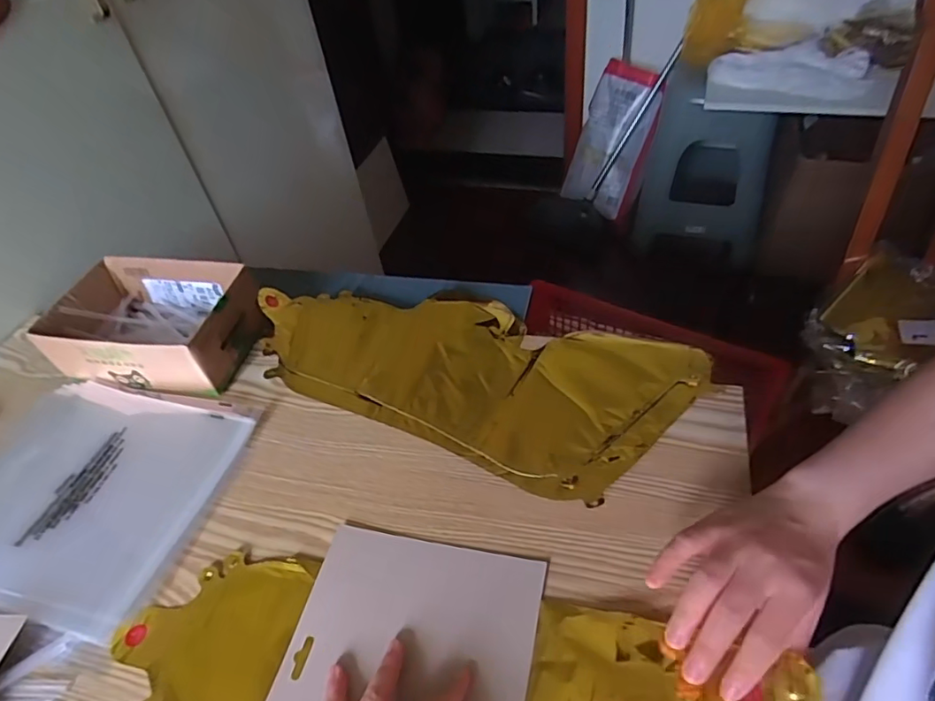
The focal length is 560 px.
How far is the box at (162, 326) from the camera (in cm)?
57.3
